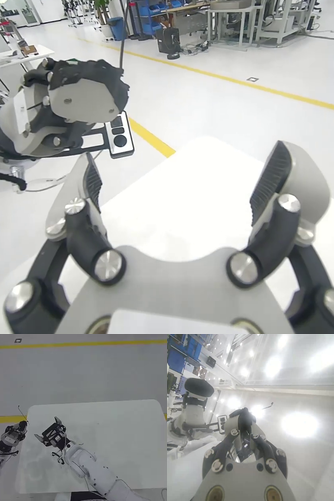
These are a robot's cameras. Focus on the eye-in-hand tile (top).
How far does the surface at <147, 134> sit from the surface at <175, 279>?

About 167.9 centimeters.

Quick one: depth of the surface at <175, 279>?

About 6.3 centimeters.

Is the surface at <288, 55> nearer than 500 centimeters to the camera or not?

Yes.

